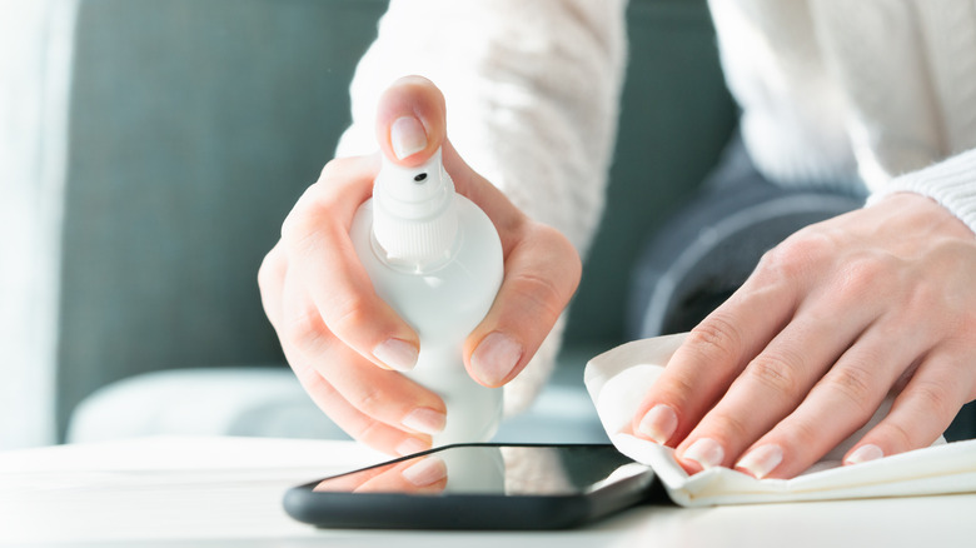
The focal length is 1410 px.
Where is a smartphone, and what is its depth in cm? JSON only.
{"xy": [477, 488], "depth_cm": 42.0}
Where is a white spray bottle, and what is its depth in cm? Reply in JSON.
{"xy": [436, 282], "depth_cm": 47.4}
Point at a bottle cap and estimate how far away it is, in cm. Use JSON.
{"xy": [414, 213], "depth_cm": 45.9}
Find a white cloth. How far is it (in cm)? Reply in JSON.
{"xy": [738, 488], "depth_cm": 44.3}
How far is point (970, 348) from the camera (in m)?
0.529
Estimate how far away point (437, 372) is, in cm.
49.8
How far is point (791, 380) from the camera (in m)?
0.502
